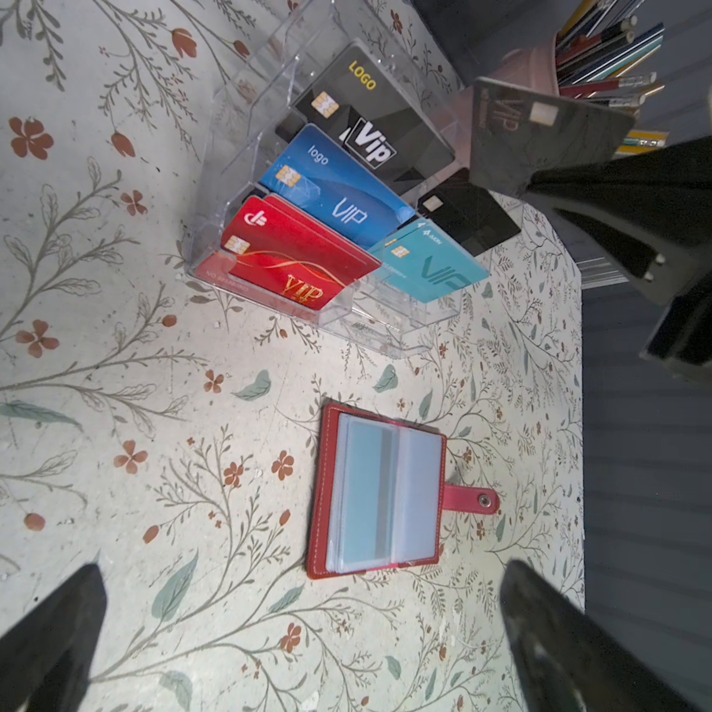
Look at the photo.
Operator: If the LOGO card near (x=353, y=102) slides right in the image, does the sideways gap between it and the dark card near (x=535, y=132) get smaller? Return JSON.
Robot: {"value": "yes"}
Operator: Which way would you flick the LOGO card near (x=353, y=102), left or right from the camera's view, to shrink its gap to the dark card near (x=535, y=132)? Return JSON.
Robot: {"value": "right"}
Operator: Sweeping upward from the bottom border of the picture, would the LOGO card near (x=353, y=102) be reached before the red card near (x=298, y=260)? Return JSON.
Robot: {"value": "no"}
